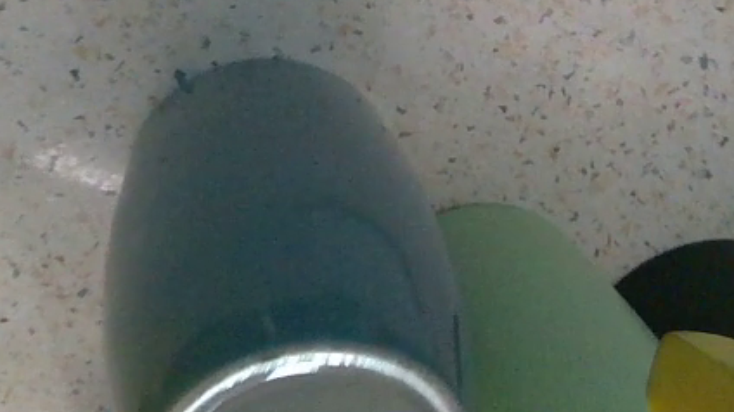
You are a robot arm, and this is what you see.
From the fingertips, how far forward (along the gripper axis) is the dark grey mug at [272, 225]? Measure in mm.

26mm.

